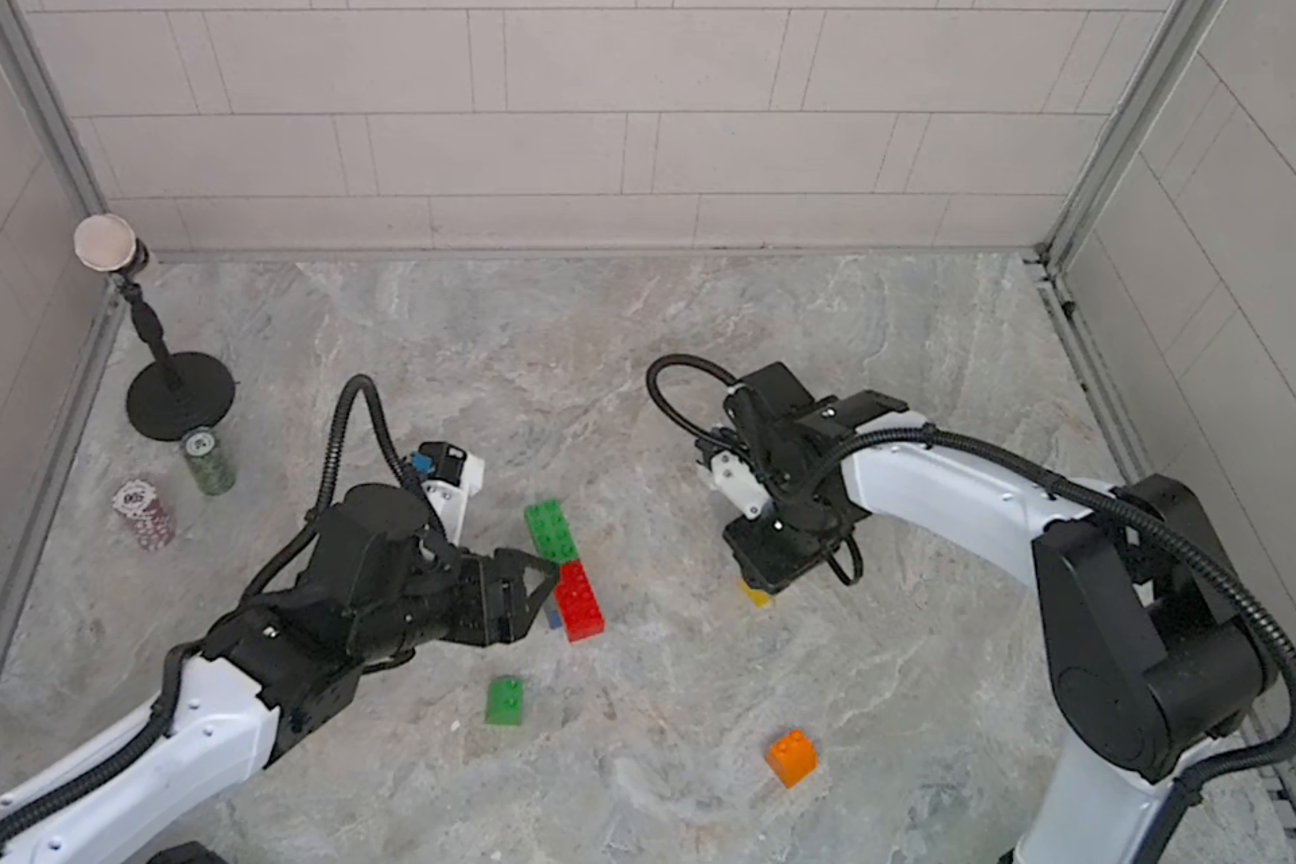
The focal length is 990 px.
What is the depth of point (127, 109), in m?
1.083
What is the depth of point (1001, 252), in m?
1.215
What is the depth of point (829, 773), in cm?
83.2
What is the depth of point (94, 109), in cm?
108.6
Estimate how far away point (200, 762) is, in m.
0.519
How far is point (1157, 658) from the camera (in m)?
0.486
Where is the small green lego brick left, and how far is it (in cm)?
(504, 702), 84.8 cm
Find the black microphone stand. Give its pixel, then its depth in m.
(179, 398), 1.048 m
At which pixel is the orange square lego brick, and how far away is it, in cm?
(795, 758), 82.3 cm
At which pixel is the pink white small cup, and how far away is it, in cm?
(151, 522), 92.0 cm
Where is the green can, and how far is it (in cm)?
(205, 453), 95.2 cm
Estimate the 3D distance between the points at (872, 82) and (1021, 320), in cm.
33.6
